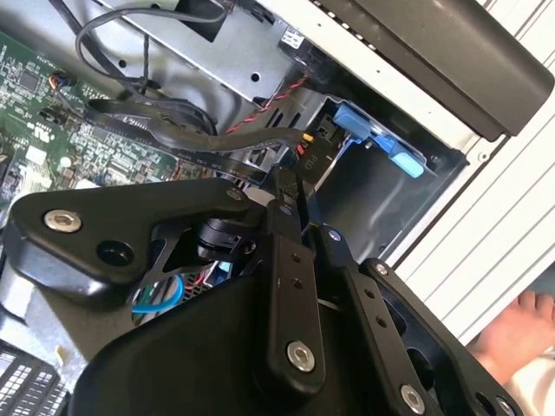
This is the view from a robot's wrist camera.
Is pixel (486, 212) farther from the camera than pixel (421, 318), or is it the other way around?
=> Pixel (486, 212).
Is pixel (424, 397) farther from the camera than pixel (83, 174), or is it the other way around?
=> Pixel (83, 174).
Is pixel (312, 163) farther from the camera than pixel (358, 284), or is it the other way around?
=> Pixel (312, 163).
Estimate how far from the lens pixel (211, 306) is. [millimetres]
=> 75 millimeters.
How far is pixel (421, 318) to pixel (83, 174) (millimetres)?
=> 280 millimeters.
